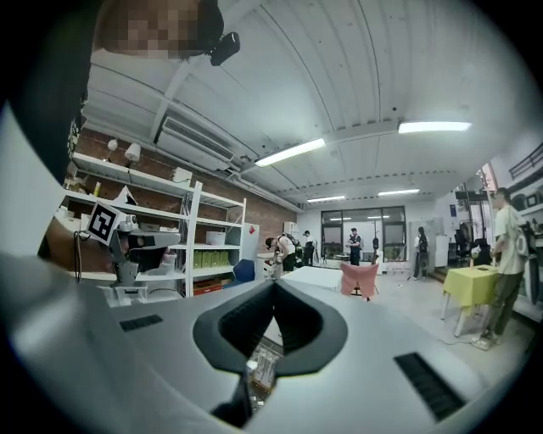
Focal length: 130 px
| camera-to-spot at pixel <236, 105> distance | 1.34 m |
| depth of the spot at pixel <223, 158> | 2.09 m |
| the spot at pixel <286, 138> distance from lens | 1.96 m |
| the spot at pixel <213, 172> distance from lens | 2.51 m |
